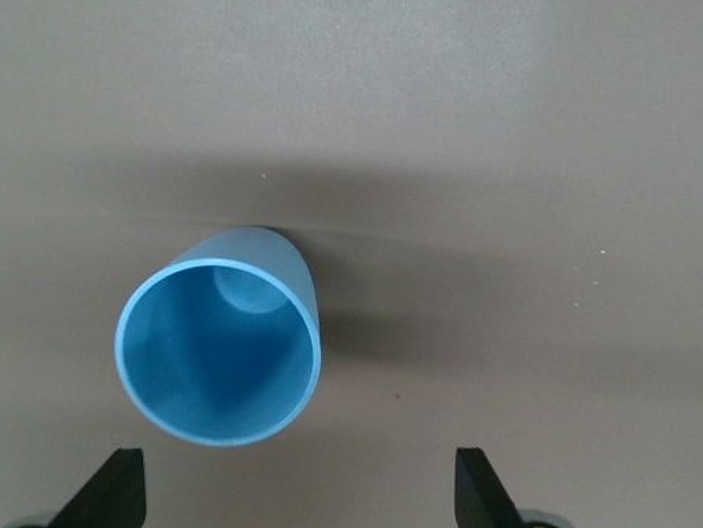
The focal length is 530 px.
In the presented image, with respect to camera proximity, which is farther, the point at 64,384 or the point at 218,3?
the point at 64,384

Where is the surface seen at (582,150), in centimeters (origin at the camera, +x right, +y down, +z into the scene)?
(12.8, -6.3, 29.5)

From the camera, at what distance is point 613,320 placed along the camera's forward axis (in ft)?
1.075

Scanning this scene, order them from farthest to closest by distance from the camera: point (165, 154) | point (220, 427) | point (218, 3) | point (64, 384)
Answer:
point (64, 384), point (165, 154), point (218, 3), point (220, 427)

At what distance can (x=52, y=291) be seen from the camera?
1.020 ft

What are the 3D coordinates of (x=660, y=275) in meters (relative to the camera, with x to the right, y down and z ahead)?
(0.184, 0.007, 0.319)

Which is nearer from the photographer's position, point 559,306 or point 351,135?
point 351,135

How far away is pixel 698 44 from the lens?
0.913ft

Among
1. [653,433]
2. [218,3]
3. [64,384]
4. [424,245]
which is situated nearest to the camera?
[218,3]

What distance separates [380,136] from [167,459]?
0.829 ft

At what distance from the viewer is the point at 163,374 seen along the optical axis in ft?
0.767

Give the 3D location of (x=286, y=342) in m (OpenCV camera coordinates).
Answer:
(-0.037, 0.044, 0.296)

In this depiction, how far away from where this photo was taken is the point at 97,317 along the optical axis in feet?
1.039

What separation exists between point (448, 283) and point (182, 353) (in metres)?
0.156

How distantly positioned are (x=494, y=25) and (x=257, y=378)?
0.219m

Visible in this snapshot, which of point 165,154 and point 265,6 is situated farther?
point 165,154

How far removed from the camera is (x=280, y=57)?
0.274m

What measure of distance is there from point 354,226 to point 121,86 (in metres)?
0.147

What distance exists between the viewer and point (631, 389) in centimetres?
34.3

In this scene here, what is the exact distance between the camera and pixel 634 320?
328mm

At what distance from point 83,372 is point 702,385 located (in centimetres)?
39.6

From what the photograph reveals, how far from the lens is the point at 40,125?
0.281 metres

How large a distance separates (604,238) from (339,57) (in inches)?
7.24
